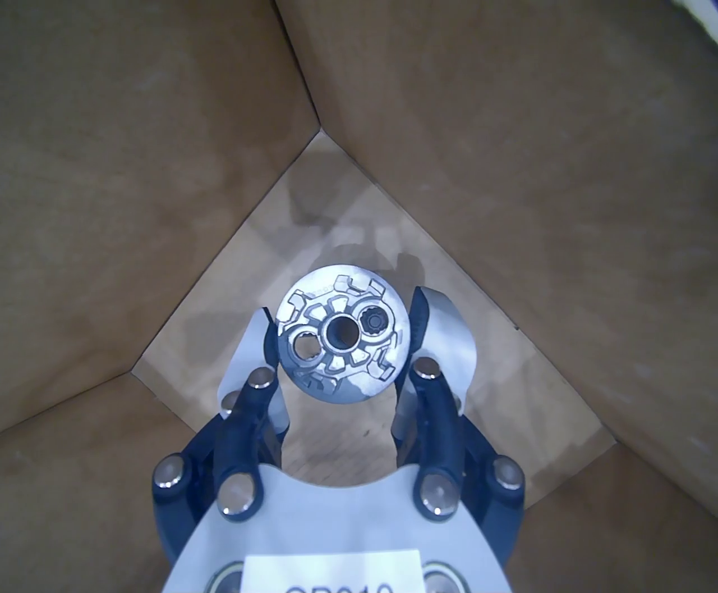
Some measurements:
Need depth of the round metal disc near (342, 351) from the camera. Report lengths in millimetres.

104 millimetres.

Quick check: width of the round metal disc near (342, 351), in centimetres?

5.2 centimetres.

